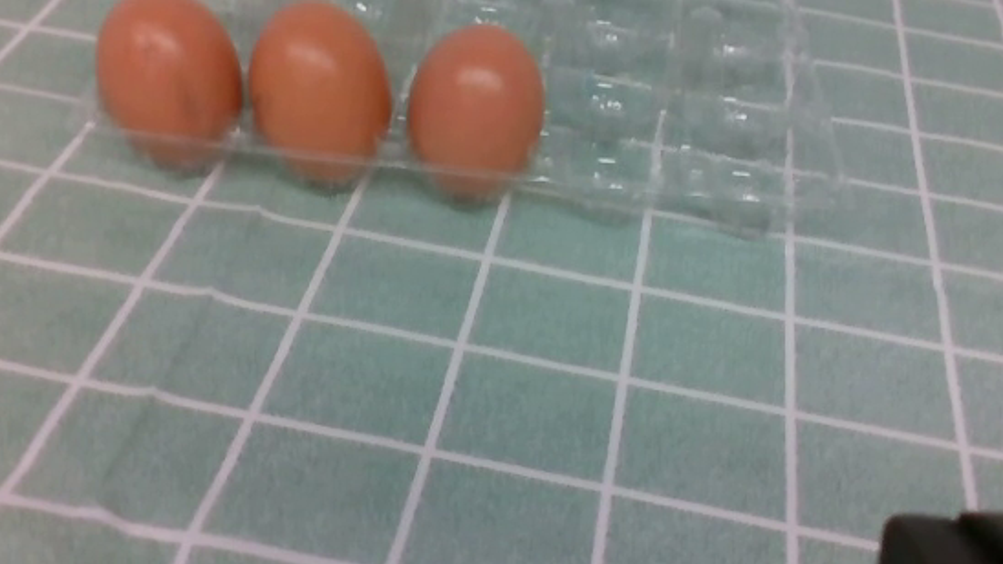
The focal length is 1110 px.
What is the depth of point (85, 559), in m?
0.26
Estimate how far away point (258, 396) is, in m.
0.30
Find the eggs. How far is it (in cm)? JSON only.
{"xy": [169, 72], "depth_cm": 32.0}
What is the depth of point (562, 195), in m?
0.37
